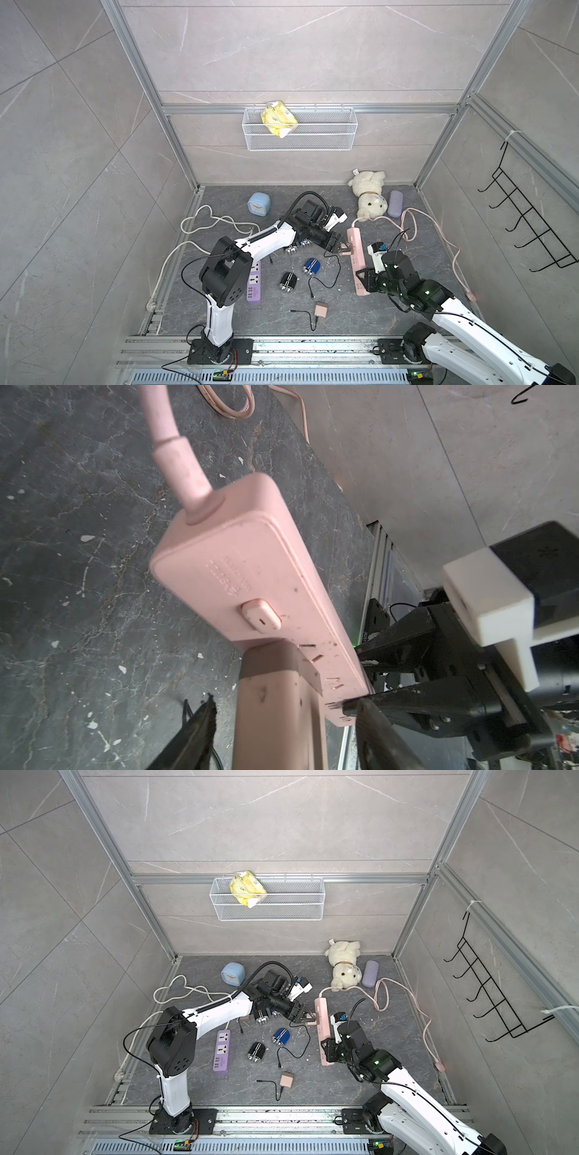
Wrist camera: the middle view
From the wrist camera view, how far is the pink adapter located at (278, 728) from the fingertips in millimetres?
Around 21 mm to the pink adapter located at (278, 728).
